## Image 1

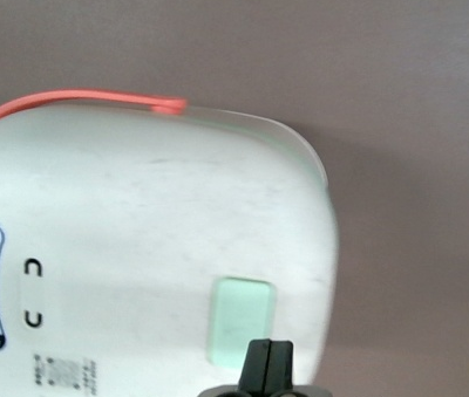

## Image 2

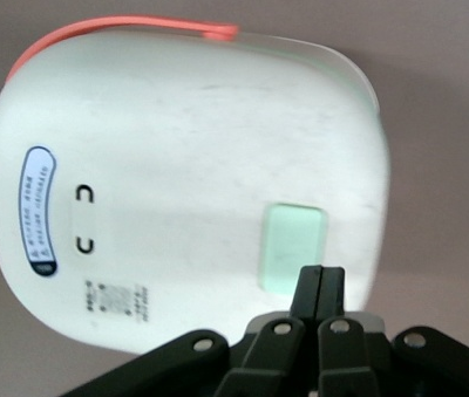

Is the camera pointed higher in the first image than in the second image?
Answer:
yes
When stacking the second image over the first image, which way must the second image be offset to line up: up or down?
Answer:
down
